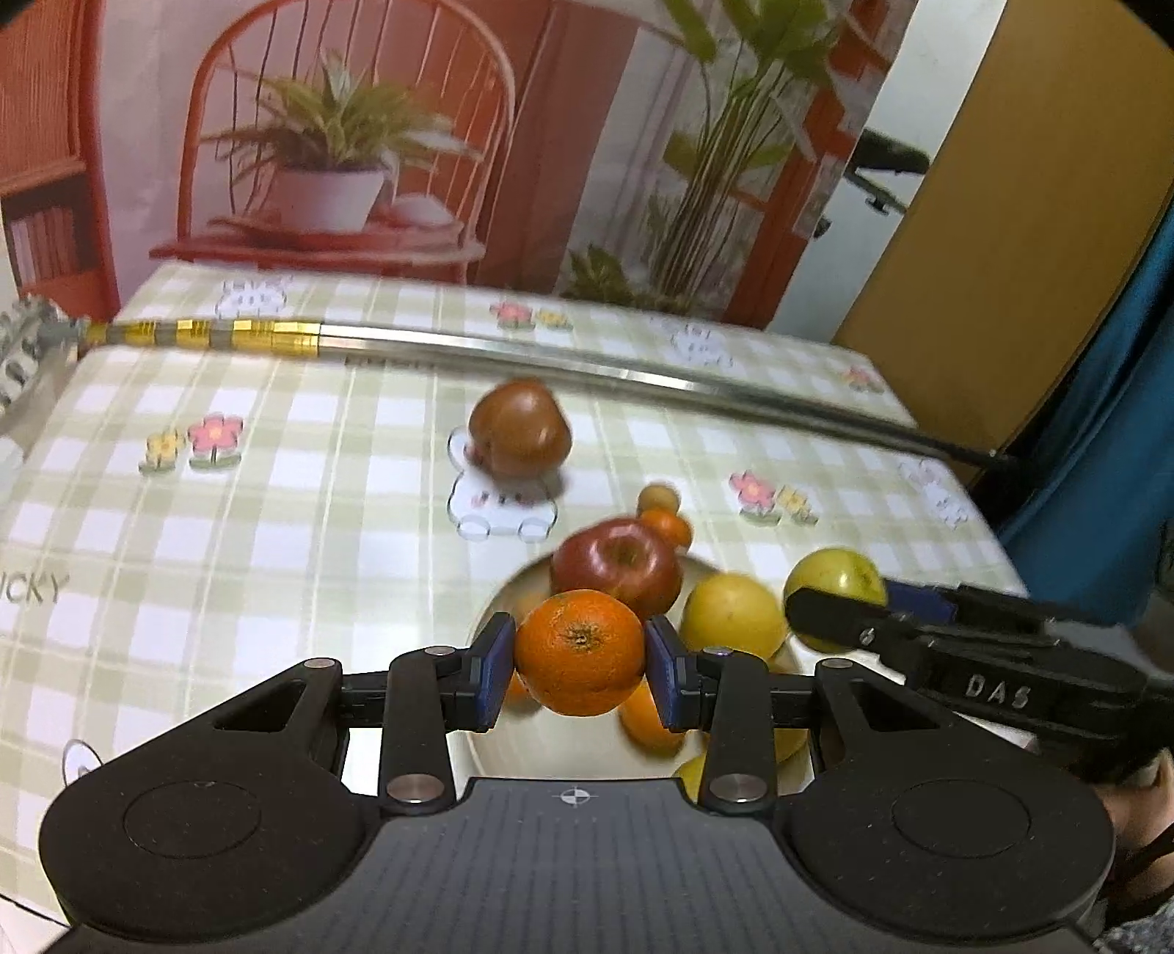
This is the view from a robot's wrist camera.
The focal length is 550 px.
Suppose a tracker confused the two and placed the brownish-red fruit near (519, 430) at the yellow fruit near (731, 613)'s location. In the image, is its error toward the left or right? Right
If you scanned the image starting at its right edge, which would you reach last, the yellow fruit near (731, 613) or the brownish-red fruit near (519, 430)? The brownish-red fruit
